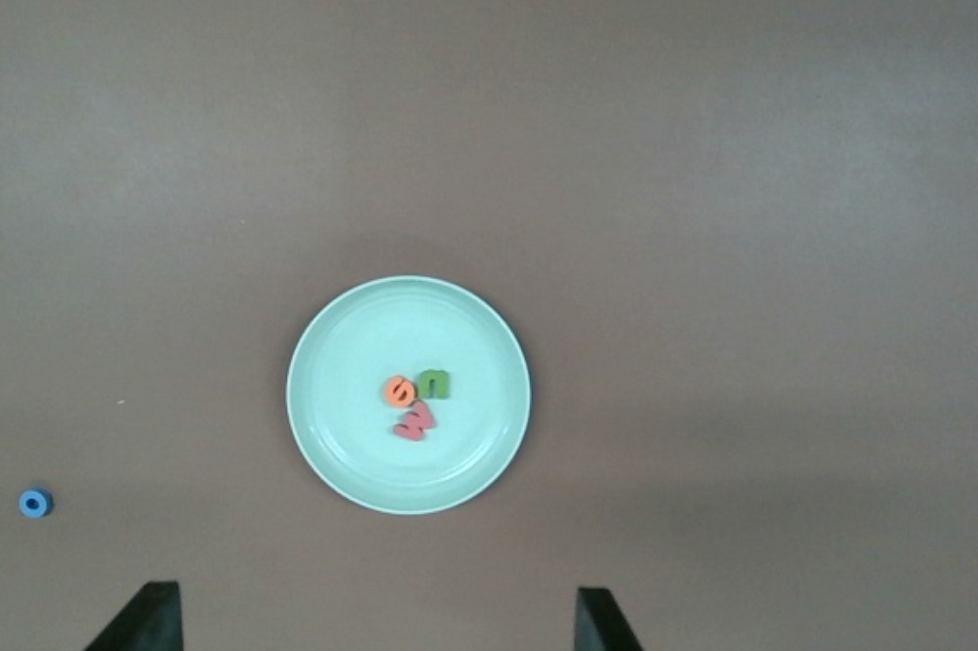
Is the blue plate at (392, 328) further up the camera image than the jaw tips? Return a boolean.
True
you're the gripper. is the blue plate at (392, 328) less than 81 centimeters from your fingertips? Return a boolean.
True
